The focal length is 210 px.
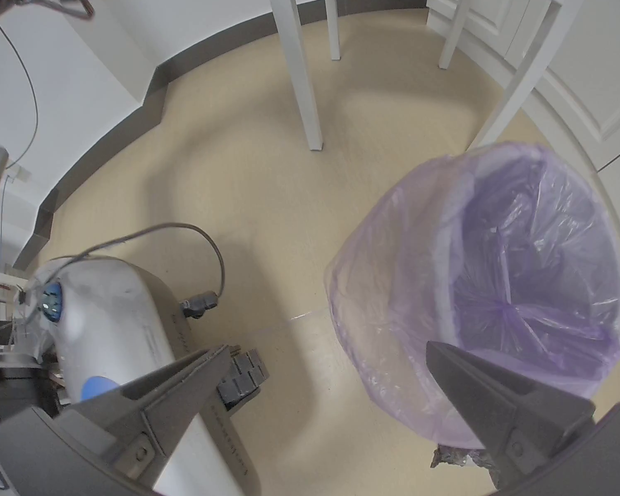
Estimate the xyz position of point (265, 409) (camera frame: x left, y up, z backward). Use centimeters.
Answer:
(8.3, -28.9, -33.0)

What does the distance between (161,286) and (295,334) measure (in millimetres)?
227

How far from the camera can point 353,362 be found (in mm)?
325

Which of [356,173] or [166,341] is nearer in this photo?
[166,341]

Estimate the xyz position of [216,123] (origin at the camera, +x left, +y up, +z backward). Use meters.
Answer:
(0.264, 0.343, -0.521)

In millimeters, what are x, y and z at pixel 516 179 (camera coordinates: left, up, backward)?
(-182, 59, -135)

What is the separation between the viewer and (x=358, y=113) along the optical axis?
444 millimetres

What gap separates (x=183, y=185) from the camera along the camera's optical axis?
486 millimetres

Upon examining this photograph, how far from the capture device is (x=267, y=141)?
0.47 meters

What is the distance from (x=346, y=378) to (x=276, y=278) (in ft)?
0.69

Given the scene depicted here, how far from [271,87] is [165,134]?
1.219ft

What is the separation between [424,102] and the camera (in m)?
0.42

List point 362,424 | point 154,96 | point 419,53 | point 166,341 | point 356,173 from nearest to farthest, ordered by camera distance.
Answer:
point 166,341 → point 362,424 → point 356,173 → point 419,53 → point 154,96

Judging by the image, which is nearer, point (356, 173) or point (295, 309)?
point (295, 309)

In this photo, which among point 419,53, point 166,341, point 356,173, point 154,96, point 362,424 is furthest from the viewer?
point 154,96

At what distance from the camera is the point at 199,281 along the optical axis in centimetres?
41.4

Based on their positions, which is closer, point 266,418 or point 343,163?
point 266,418

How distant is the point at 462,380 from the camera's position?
5.9cm

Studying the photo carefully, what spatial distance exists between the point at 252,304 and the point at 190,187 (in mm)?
327

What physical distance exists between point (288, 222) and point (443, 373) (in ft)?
1.19

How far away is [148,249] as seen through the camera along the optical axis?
462 mm

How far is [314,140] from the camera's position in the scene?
407 mm

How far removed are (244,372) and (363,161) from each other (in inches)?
16.63
